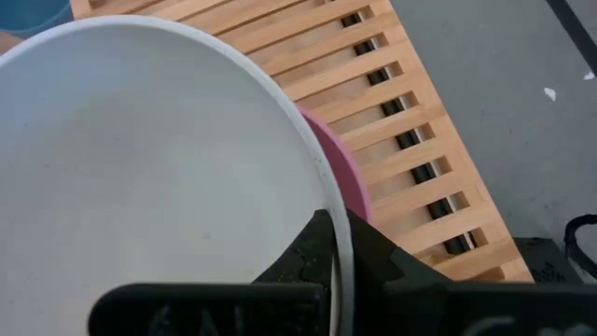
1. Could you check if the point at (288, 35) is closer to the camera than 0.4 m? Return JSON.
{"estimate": true}
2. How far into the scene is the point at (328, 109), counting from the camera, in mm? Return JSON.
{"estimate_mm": 228}
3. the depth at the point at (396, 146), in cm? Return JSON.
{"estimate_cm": 23.2}
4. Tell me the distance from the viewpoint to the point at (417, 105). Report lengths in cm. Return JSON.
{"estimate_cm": 22.2}
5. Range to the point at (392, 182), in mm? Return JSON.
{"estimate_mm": 217}
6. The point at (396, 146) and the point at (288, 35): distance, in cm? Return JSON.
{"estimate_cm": 12.3}
